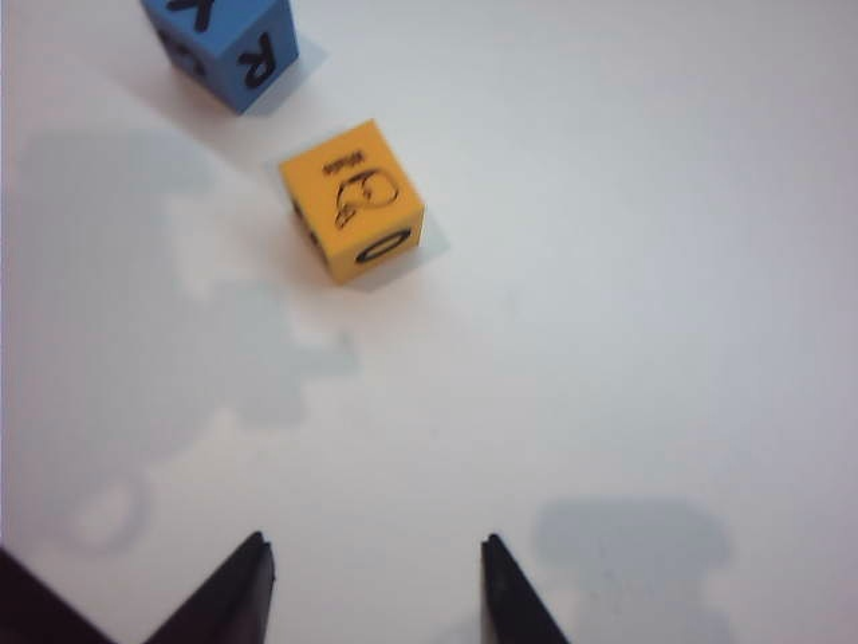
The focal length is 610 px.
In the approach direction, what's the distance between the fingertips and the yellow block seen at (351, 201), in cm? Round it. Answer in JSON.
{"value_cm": 20}

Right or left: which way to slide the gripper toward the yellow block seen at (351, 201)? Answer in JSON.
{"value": "left"}

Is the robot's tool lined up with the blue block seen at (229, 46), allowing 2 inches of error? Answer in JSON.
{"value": false}

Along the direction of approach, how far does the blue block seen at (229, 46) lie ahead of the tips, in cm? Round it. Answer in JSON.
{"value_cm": 25}

